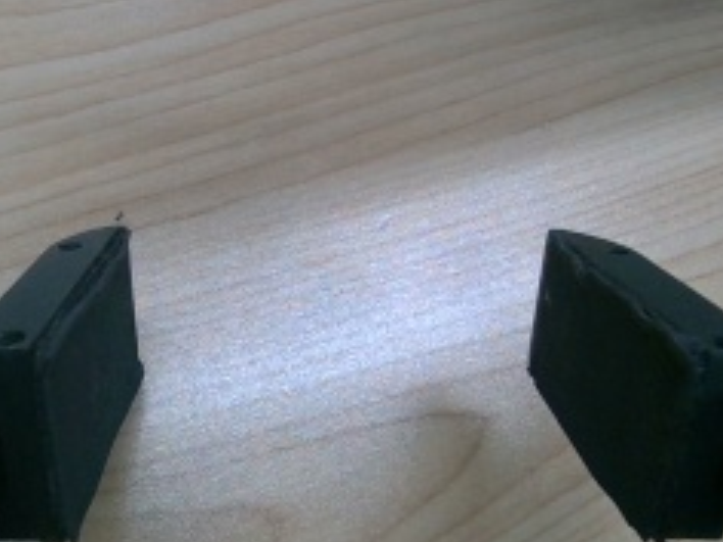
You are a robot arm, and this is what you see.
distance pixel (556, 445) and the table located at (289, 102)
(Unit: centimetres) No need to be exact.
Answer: 9
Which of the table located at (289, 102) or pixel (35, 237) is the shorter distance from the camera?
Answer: pixel (35, 237)
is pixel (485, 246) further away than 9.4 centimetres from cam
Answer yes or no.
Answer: yes
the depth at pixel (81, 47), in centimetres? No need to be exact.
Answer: 13
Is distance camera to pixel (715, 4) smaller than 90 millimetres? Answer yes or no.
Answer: no
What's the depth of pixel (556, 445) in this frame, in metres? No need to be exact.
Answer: 0.12
